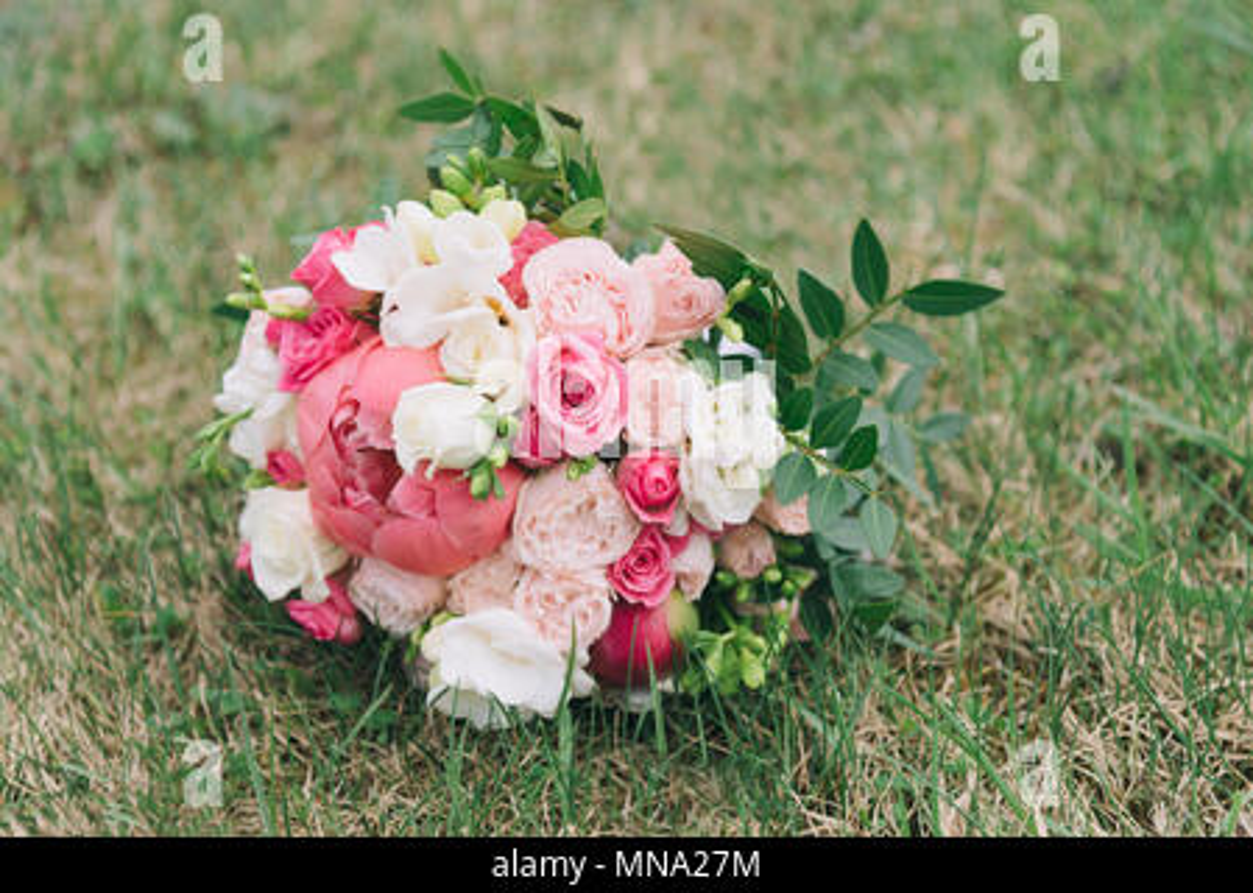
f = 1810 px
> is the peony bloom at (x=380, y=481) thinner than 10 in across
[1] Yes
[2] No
[1] Yes
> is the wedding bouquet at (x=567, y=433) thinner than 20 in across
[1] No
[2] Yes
[2] Yes
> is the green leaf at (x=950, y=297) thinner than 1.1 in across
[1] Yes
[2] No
[1] Yes
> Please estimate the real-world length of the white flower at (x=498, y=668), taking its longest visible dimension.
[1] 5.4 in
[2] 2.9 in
[2] 2.9 in
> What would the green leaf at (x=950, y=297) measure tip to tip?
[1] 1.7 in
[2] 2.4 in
[1] 1.7 in
